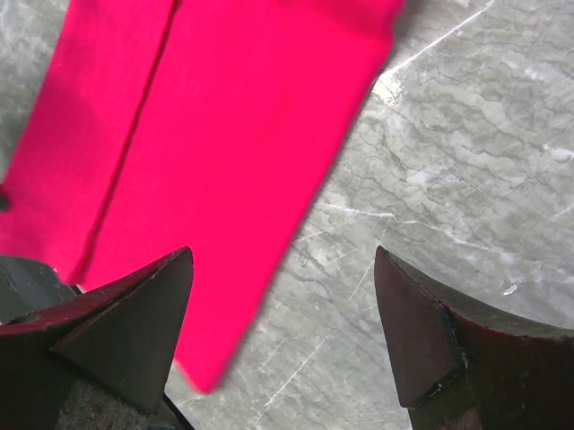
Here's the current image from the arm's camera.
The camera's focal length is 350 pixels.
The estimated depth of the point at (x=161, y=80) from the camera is 28.3 centimetres.
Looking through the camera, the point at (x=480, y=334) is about 6.4 centimetres away.
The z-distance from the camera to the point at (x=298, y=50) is 24.0 centimetres.
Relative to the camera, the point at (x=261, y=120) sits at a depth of 25.6 centimetres.
